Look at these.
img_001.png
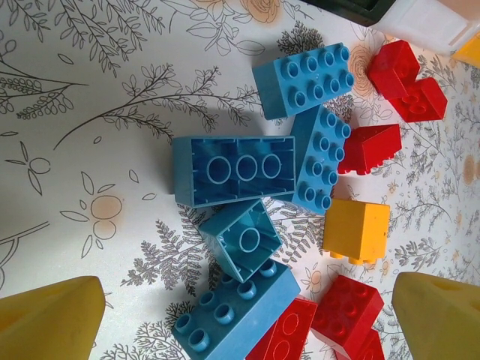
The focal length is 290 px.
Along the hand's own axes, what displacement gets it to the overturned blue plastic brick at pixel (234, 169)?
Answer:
0.6 cm to the left, then 1.4 cm up, then 6.1 cm forward
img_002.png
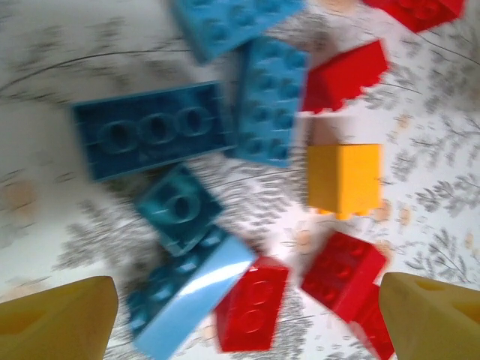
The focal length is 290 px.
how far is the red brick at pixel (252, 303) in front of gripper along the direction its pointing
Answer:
4.1 cm
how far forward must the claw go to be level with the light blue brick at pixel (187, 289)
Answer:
2.5 cm
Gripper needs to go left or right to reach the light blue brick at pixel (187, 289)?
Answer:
left
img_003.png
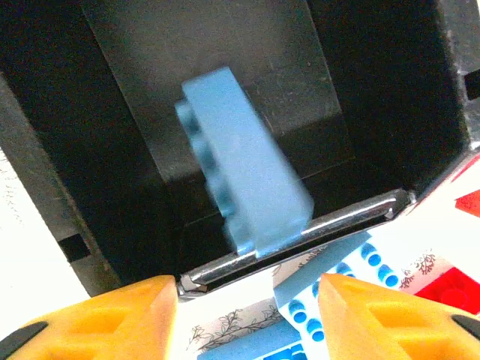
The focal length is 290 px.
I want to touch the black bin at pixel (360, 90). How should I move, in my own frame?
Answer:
4.7 cm to the right, then 5.3 cm up, then 5.7 cm forward
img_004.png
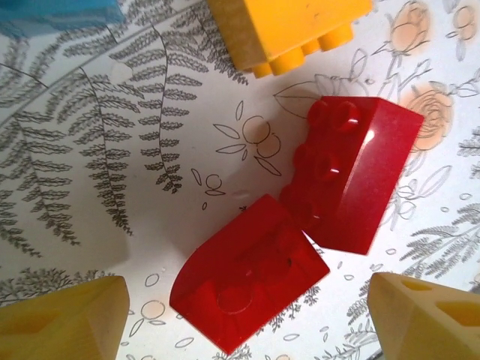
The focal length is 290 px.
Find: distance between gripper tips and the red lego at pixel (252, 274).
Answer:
0.5 cm
